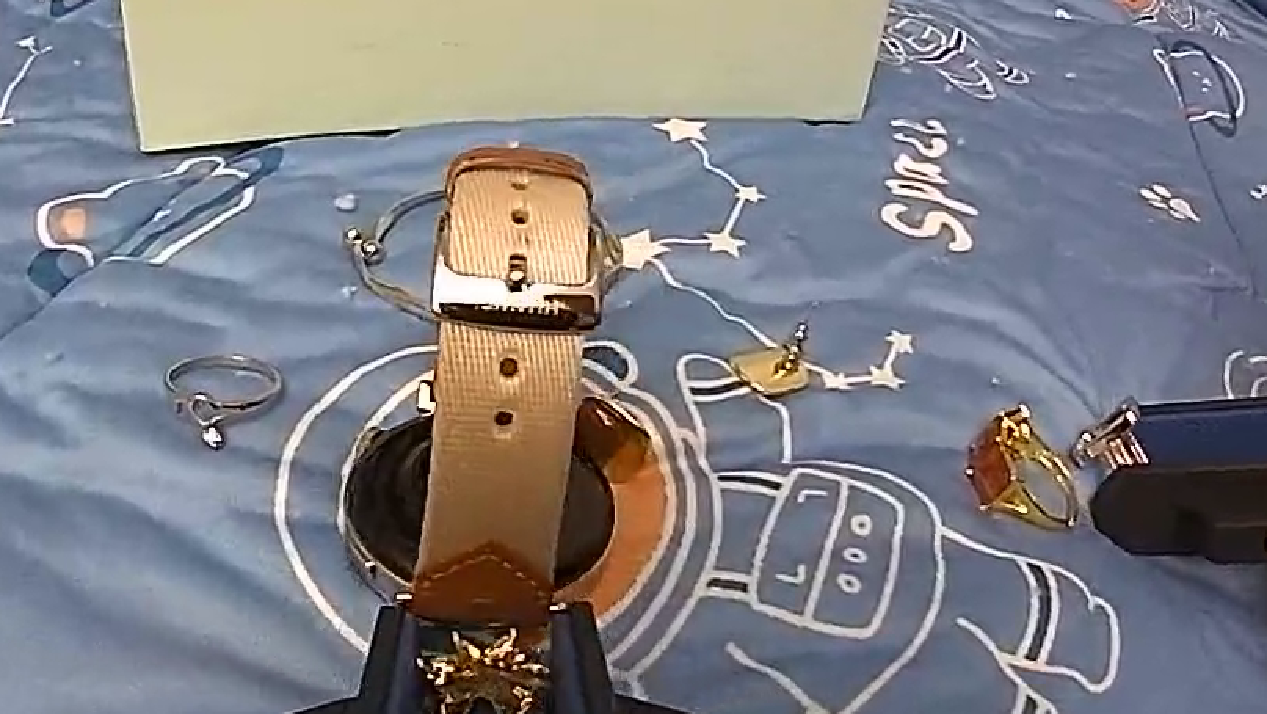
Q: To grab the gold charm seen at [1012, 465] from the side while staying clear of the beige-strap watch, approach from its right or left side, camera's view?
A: right
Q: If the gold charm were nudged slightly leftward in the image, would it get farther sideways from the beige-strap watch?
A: no
